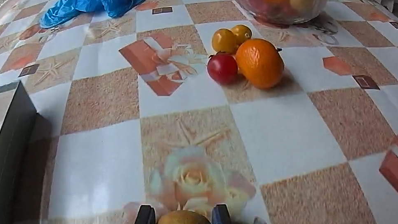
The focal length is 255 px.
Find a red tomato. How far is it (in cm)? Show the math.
Position in the image: (222, 68)
Edges: (206, 69), (237, 69)
Size in pixels = 237 - 206 = 31 px
Real size ≈ 2.3 cm
Distance from the camera = focal length × real size / size in pixels = 255 × 2.3 / 31 = 18.9 cm
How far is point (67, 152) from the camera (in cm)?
16.2
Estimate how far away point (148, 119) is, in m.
0.17
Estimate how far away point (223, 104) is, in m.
0.18
